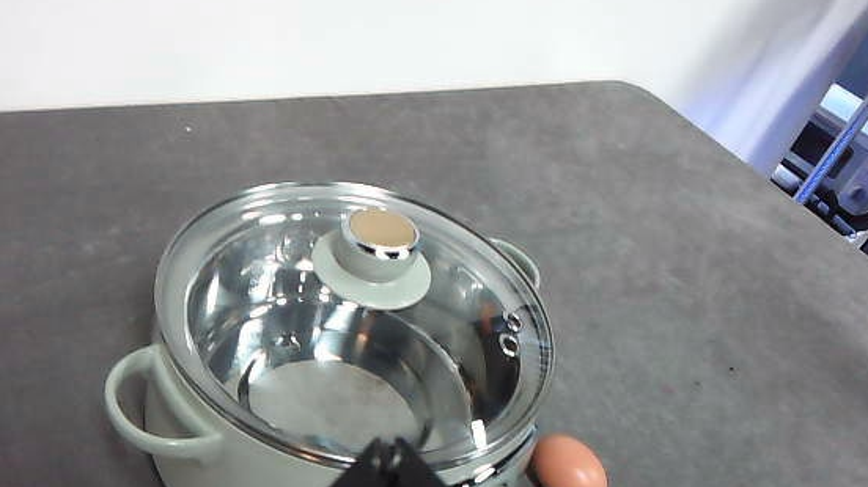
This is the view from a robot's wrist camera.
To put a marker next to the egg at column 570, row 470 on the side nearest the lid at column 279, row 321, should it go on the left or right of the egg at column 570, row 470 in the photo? left
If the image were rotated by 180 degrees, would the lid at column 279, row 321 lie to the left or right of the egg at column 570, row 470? right
